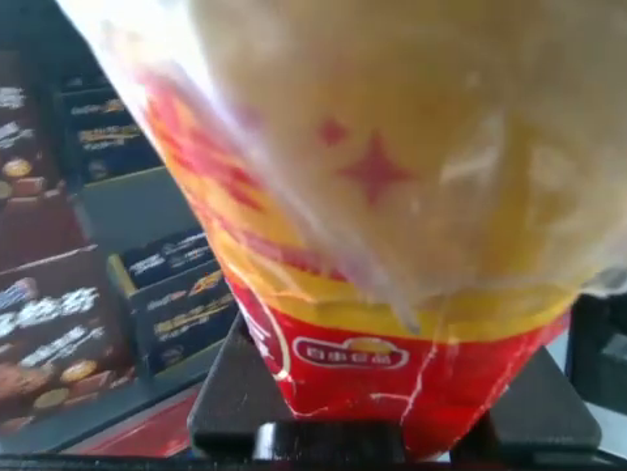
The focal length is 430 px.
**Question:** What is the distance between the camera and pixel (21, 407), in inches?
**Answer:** 10.8 in

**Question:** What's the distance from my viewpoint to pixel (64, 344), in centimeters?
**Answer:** 27.7 cm

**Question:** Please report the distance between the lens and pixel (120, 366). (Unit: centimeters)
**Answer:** 30.4 cm

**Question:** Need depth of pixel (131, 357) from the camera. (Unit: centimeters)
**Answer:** 30.7 cm

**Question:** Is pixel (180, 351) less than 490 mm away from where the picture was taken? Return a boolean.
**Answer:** true

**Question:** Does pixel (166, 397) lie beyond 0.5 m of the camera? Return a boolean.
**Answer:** false

